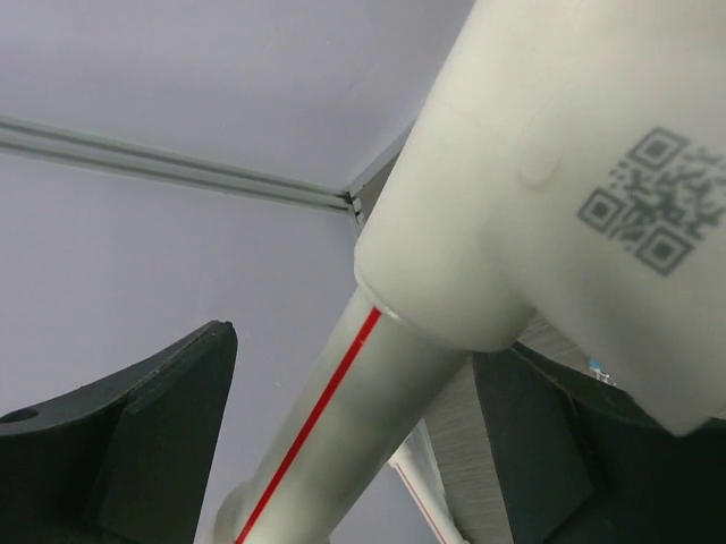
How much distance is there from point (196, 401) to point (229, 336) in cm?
2.7

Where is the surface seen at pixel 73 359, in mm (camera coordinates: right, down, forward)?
(-289, 85, 437)

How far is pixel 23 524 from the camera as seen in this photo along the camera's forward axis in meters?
0.06

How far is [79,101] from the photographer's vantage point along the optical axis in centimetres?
48.2

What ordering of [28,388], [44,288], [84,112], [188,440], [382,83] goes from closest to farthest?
[188,440]
[28,388]
[44,288]
[84,112]
[382,83]

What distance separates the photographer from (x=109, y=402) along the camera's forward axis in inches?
2.97

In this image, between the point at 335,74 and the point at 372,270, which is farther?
the point at 335,74

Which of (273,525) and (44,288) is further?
(44,288)

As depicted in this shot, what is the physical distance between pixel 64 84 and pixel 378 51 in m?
0.34

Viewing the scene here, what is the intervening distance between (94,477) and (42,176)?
55.2 centimetres

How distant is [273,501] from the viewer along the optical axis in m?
0.11

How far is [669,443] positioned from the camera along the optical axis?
5.9cm

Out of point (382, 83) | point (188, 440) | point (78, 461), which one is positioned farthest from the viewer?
point (382, 83)

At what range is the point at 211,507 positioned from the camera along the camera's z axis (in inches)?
17.86

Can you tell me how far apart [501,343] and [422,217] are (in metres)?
0.03

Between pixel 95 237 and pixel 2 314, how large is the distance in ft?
0.40

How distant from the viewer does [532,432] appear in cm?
9.9

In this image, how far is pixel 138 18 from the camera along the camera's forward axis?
1.382 ft

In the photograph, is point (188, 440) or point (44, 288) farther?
point (44, 288)

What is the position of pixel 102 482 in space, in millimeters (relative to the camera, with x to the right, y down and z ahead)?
(-43, 34, 72)

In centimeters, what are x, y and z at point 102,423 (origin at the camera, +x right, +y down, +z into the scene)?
(-4.3, 2.4, 7.2)

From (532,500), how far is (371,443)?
3.9cm

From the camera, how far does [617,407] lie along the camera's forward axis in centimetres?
7.6
